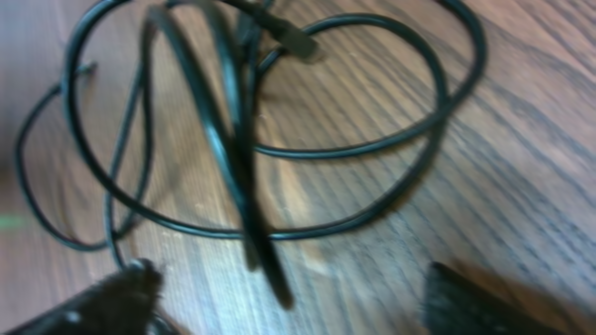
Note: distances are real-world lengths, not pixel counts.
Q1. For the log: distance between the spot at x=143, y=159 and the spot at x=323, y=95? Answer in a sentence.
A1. I'd say 0.130 m.

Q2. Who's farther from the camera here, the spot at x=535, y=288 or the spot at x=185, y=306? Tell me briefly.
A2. Looks like the spot at x=185, y=306.

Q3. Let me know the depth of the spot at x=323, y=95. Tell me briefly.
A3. Somewhere near 0.159 m.

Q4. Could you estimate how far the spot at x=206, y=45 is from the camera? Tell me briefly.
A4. About 0.207 m from the camera.

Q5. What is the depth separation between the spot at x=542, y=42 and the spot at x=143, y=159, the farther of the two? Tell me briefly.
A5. Around 0.083 m, I think.

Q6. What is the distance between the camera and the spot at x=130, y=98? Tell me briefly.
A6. Estimated at 0.220 m.

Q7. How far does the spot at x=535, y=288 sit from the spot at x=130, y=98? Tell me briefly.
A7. 0.253 m or so.

